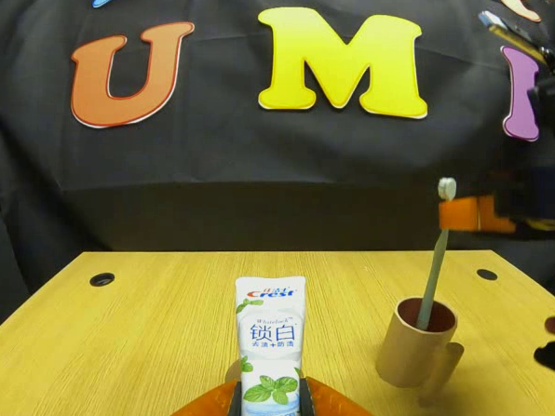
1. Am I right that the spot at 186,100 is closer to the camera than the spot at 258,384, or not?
no
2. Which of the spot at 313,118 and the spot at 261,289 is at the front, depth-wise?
the spot at 261,289
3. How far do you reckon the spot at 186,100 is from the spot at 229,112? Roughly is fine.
9 centimeters
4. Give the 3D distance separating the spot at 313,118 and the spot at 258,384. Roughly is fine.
52 centimeters
